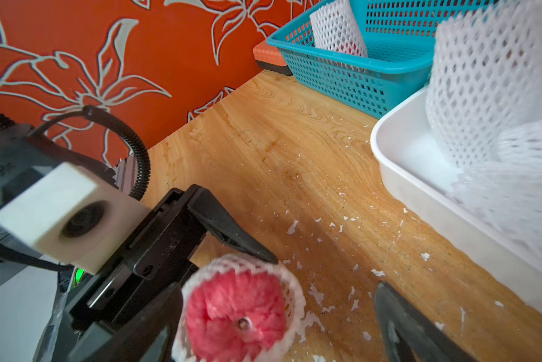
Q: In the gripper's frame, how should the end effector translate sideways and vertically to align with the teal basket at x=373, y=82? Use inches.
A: It's 4.7 in to the right and 2.9 in up.
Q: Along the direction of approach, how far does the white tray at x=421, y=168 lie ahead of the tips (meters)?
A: 0.156 m forward.
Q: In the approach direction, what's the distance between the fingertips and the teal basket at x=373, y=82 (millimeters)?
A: 223 mm.
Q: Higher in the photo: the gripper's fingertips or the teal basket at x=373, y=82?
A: In the photo, the teal basket at x=373, y=82 appears higher than the gripper's fingertips.
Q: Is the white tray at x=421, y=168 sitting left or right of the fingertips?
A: Right, no doubt.
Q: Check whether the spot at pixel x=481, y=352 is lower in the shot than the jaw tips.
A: Yes.
